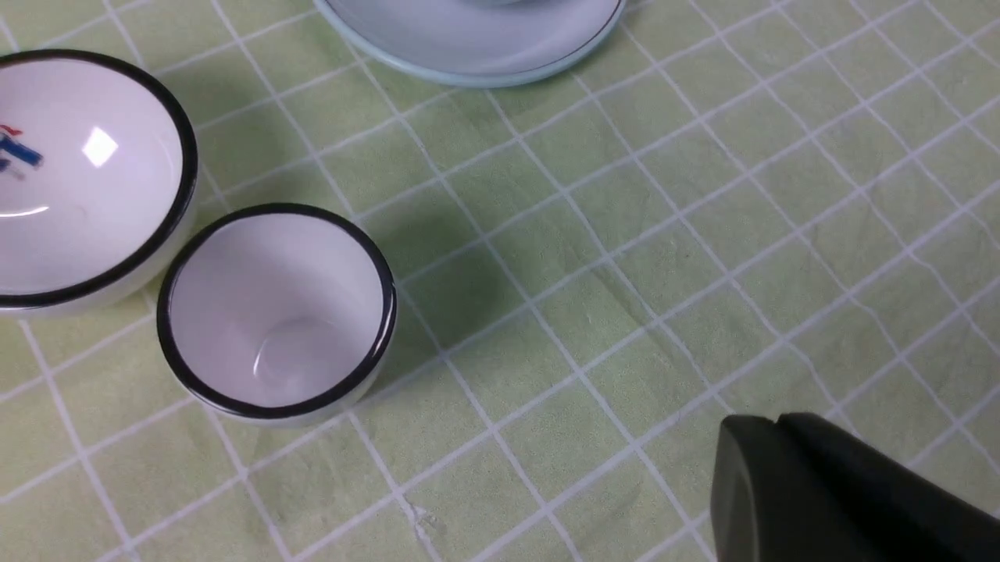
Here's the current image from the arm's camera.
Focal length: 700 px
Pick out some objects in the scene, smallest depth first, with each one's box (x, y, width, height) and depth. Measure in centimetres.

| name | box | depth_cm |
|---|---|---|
| white bowl | [157, 203, 240, 223] | 30.2 |
| white bowl | [0, 50, 198, 266] | 31.5 |
| light blue plate | [314, 0, 313, 88] | 35.5 |
| white bowl | [314, 0, 312, 88] | 37.8 |

